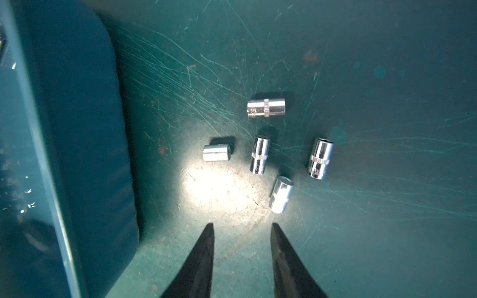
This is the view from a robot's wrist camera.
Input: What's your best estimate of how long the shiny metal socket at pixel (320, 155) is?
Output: 3 cm
